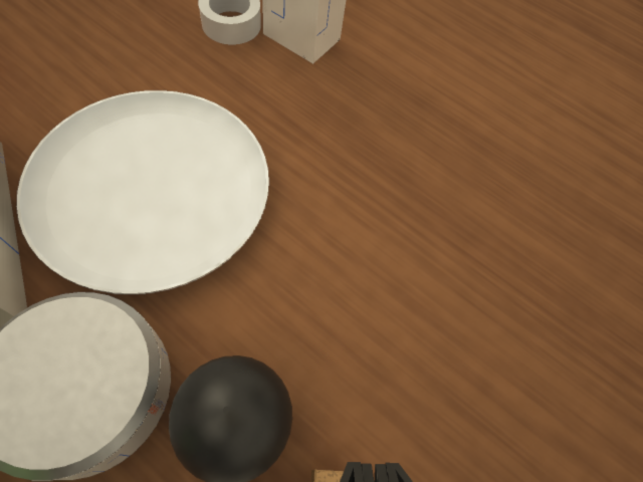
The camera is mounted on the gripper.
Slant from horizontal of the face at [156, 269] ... 0°
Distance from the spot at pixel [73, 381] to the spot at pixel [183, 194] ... 13.0 cm
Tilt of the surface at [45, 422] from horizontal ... 0°
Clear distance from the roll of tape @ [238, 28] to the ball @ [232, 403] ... 25.5 cm
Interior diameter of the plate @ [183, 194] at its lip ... 14.7 cm
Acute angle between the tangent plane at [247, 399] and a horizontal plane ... 21°
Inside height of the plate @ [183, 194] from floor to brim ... 1.0 cm
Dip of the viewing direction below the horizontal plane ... 63°
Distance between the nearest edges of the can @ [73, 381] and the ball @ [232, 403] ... 0.9 cm
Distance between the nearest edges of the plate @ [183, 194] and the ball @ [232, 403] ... 5.3 cm
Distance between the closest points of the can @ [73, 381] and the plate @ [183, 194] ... 0.7 cm
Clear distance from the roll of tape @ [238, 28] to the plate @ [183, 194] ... 7.0 cm
